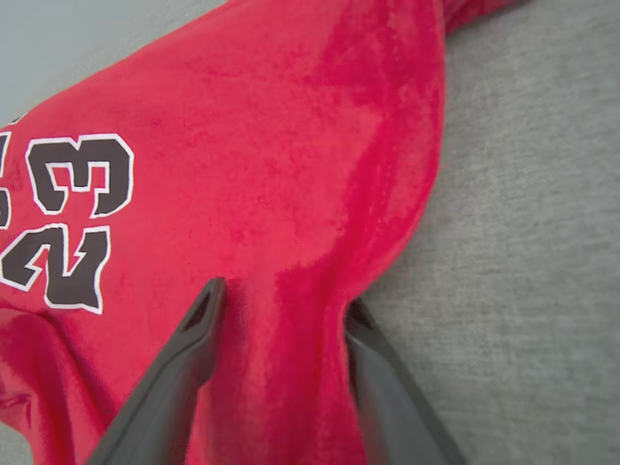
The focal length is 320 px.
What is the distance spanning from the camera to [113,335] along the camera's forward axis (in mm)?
120

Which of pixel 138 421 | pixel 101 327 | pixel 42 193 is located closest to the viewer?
pixel 138 421

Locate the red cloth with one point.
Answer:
[247, 161]

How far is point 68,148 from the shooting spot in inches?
5.79

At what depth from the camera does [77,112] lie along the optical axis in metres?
0.146

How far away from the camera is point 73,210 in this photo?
0.145m

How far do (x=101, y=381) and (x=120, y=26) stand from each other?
0.683 ft

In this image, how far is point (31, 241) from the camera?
0.500ft

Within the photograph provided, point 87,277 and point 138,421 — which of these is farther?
point 87,277

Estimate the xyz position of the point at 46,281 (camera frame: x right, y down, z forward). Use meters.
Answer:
(-0.132, 0.024, 0.143)

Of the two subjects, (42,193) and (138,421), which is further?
(42,193)

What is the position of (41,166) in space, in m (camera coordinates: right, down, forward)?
(-0.140, -0.035, 0.153)

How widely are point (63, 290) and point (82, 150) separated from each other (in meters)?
0.068

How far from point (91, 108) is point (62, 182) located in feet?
0.131

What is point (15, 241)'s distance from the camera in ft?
0.512

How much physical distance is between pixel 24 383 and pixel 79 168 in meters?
0.102

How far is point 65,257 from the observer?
141mm

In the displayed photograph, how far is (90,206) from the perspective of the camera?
141 millimetres
